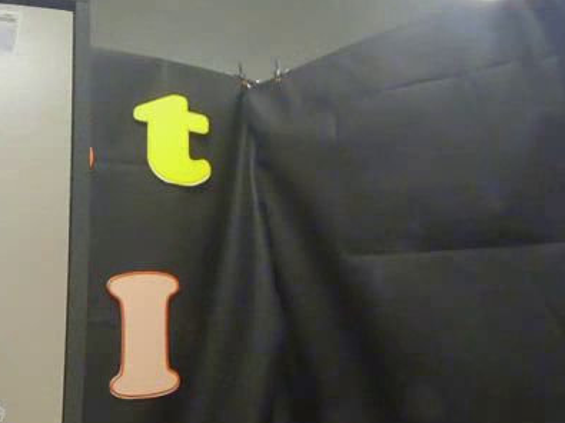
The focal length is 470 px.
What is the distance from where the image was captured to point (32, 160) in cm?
34.0

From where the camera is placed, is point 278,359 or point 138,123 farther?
point 138,123

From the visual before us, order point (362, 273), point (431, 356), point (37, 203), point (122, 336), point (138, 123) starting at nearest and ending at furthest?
point (37, 203), point (431, 356), point (362, 273), point (122, 336), point (138, 123)

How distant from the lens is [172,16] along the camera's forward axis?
144.7 cm

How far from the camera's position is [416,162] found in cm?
83.3

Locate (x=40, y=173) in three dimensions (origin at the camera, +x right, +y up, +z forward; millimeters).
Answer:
(-198, 41, 342)

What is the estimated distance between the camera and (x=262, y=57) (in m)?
1.474

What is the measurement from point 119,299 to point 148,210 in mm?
268

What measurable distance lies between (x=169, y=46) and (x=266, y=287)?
953 millimetres

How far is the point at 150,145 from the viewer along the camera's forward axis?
117.9 centimetres

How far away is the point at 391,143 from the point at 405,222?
175mm

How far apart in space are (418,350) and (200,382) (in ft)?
1.804

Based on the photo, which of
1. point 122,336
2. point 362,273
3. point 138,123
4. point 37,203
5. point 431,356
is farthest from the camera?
point 138,123

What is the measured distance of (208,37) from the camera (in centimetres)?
149.1

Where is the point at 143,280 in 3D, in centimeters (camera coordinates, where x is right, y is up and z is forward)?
(-32.9, -18.8, 103.6)

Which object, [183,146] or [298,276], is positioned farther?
[183,146]

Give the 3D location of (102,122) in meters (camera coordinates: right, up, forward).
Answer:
(-0.450, 0.275, 1.113)

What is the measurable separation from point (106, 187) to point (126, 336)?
1.384 feet

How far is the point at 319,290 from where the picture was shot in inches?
34.13

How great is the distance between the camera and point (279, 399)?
33.33 inches

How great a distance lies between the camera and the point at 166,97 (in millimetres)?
1240

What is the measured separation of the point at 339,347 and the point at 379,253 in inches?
7.79
